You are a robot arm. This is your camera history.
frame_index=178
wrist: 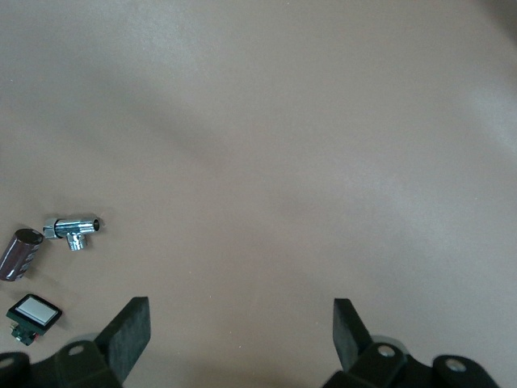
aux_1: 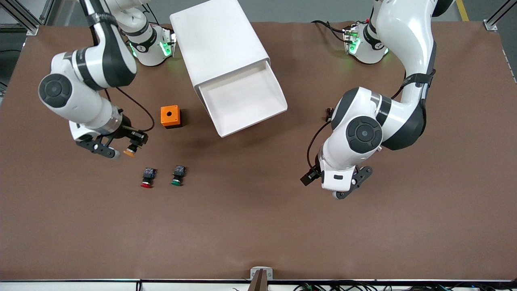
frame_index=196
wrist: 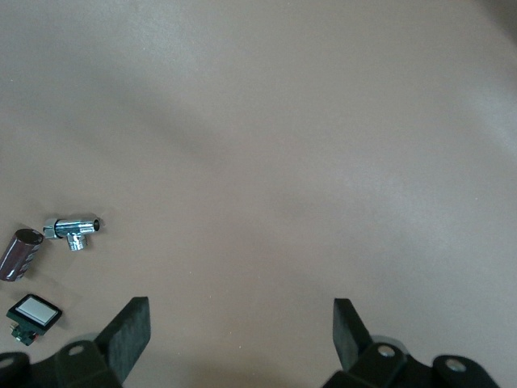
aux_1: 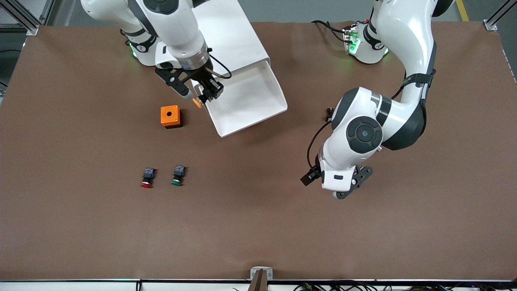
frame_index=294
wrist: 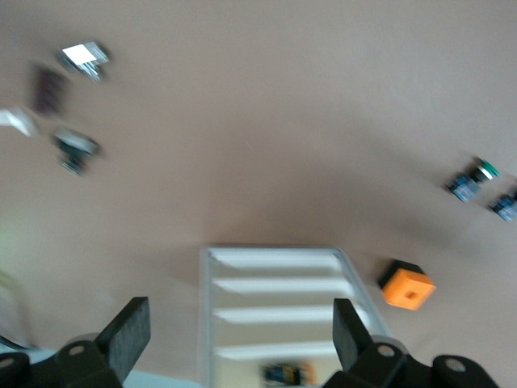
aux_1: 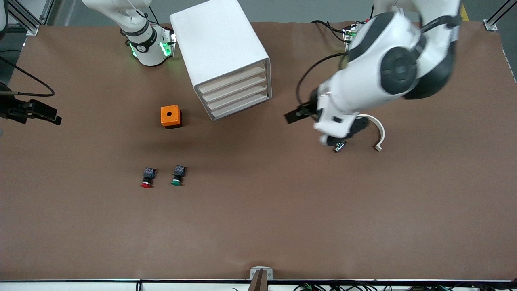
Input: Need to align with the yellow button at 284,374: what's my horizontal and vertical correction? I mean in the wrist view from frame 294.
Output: Right: 0.044 m; down: 0.218 m
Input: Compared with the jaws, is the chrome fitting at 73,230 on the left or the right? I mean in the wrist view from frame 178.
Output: Left
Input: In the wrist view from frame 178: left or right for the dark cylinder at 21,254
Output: Left
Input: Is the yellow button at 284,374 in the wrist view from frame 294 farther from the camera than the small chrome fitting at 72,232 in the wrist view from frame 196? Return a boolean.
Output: True
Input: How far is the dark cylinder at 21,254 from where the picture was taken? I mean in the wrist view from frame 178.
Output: 0.369 m
